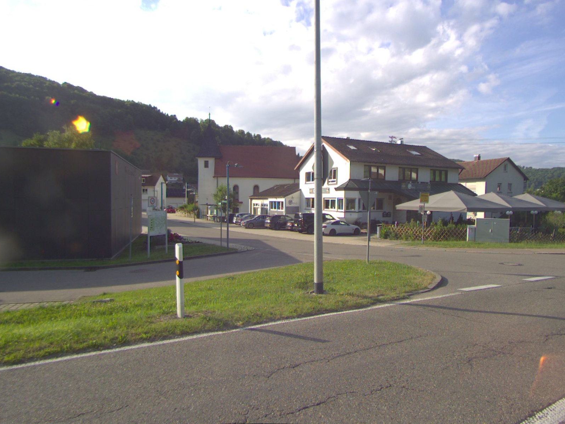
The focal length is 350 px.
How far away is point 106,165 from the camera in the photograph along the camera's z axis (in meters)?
18.2

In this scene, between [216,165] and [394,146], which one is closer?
[394,146]

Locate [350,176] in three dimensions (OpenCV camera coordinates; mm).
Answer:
(6861, -3437, 35855)

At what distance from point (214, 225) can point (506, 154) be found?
4124 cm

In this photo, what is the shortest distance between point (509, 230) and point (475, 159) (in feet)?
112

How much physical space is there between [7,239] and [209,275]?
507 inches

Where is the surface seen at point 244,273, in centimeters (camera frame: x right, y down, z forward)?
(-125, 194, 1135)

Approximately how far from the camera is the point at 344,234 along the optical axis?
30.7m

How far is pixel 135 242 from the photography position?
24477 mm

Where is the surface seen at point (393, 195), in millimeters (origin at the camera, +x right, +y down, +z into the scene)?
(11999, -1656, 38408)

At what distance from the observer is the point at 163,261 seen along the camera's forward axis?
16.3 meters

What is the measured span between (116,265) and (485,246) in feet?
63.6

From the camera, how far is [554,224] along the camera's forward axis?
26560 millimetres

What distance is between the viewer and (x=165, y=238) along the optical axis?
21619mm

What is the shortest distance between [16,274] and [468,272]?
1619 centimetres

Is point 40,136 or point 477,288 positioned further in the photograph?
point 40,136

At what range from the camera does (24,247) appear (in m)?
17.3

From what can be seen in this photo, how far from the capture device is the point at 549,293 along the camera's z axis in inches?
294

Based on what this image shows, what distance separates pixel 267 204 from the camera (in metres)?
48.0

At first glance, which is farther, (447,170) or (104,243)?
(447,170)

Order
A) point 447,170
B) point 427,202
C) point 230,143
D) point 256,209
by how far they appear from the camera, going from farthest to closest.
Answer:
point 230,143 → point 256,209 → point 447,170 → point 427,202

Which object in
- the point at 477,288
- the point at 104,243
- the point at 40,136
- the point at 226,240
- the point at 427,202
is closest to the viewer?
the point at 477,288

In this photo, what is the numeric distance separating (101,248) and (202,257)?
6.15 metres
